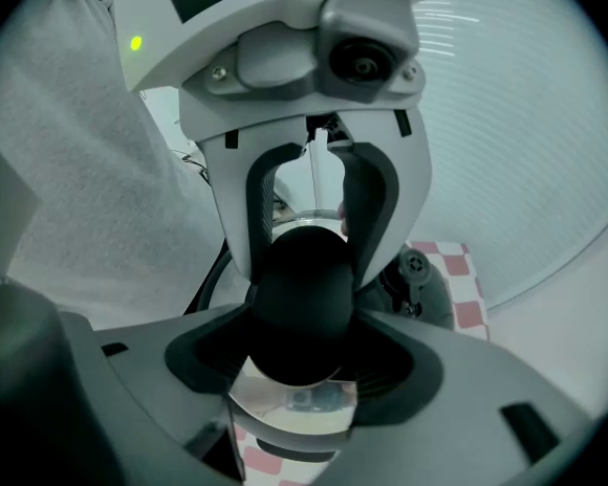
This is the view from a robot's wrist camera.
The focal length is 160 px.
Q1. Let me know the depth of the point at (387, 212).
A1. Roughly 8.6 cm from the viewpoint.

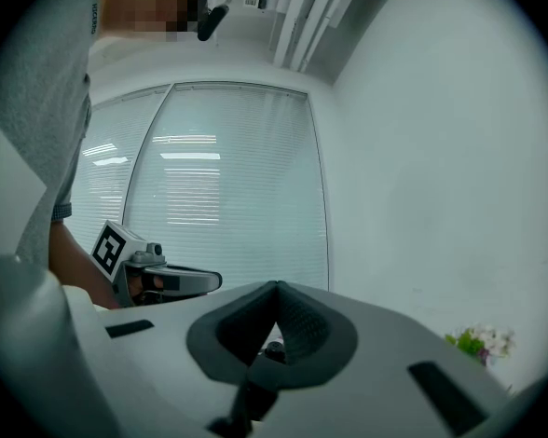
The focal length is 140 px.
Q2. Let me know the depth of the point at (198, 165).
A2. Roughly 65.5 cm from the viewpoint.

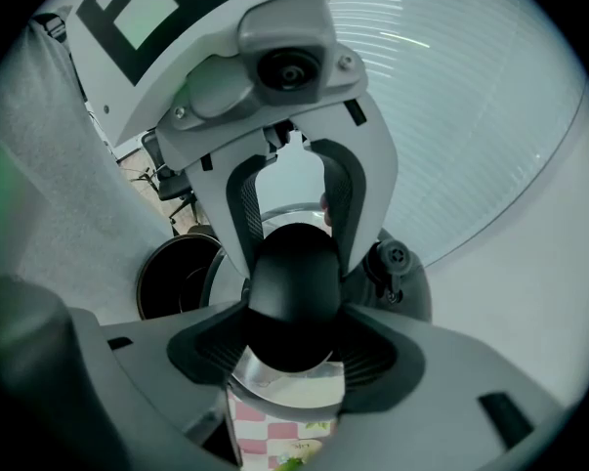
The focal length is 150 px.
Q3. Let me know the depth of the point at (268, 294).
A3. Roughly 8.1 cm from the viewpoint.

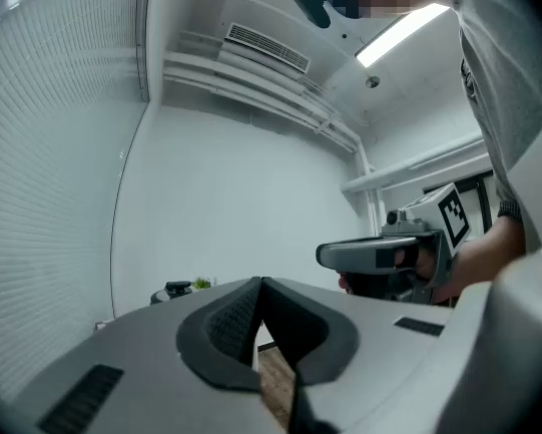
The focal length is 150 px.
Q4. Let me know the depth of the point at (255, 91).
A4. Roughly 129.9 cm from the viewpoint.

